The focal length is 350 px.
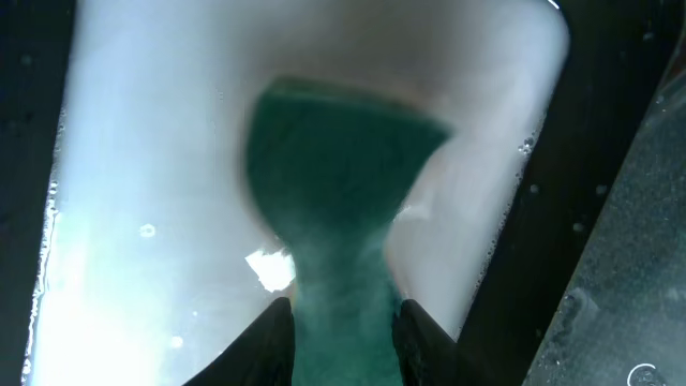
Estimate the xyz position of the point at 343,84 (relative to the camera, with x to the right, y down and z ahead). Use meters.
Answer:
(-0.001, -0.041, 0.129)

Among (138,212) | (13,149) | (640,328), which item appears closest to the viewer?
(13,149)

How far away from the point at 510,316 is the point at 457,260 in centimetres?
2.9

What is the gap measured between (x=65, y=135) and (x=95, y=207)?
0.028 metres

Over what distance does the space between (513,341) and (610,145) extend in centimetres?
7.5

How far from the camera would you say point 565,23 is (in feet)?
0.419

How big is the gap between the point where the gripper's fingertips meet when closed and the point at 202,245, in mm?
72

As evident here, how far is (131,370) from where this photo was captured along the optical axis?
0.147 meters

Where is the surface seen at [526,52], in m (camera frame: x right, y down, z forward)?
(0.068, -0.053, 0.131)

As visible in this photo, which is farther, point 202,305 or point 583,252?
point 202,305

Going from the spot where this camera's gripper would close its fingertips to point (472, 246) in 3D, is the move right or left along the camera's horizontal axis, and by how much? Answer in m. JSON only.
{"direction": "right", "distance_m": 0.054}

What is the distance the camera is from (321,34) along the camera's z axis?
0.410ft

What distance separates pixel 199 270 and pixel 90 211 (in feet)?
0.152

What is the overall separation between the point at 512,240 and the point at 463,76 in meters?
0.067

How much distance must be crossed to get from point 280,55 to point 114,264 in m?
0.104

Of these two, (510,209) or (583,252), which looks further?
(510,209)

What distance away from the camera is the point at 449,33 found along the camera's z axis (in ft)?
0.418

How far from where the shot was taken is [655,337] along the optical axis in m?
0.165

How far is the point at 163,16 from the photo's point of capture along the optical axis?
12.0cm

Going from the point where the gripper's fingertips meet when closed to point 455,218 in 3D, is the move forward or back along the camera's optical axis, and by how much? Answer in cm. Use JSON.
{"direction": "forward", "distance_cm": 4.8}

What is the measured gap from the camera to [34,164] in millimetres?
118

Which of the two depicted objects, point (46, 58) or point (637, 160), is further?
point (637, 160)

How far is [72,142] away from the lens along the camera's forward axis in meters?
0.126

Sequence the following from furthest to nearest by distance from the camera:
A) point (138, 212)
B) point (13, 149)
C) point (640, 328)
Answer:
point (640, 328), point (138, 212), point (13, 149)

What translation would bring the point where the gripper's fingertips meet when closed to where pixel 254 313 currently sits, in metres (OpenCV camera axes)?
(-0.038, 0.017, 0.051)

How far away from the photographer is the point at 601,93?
117 millimetres

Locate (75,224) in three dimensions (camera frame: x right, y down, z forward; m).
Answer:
(-0.104, 0.012, 0.132)
